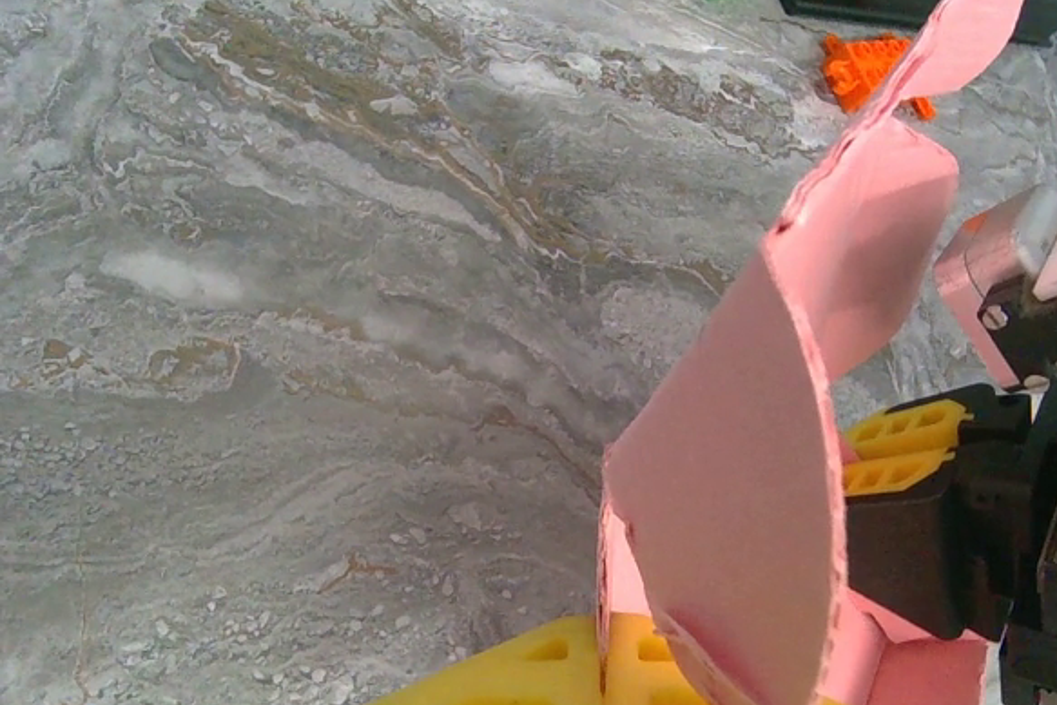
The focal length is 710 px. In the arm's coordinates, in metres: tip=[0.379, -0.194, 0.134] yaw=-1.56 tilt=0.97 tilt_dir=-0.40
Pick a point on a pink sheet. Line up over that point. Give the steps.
Pink sheet: pixel (722, 517)
Spot straight below the gripper: (381, 680)
Gap right in the picture ~ -0.009 m (as if seen from straight overhead; perspective puts the point's pixel right of the landing spot)
Gap up in the picture ~ 0.010 m
Picture right, in the arm's axes = (cos(yaw), sin(yaw)) = (cos(-1.56), sin(-1.56)) = (0.011, -1.000)
Picture up, in the arm's axes = (-sin(yaw), cos(yaw)) = (1.000, 0.011)
Move = gap right * picture right + gap up * picture up = -0.009 * (0.011, -1.000) + 0.010 * (1.000, 0.011) = (0.010, 0.009) m
Target = tip + move = (0.379, -0.194) + (0.010, 0.009) = (0.389, -0.185) m
Distance to move = sqrt(0.010**2 + 0.009**2) = 0.013 m
Lined up already (within 0.02 m)? 0.013 < 0.02, so yes
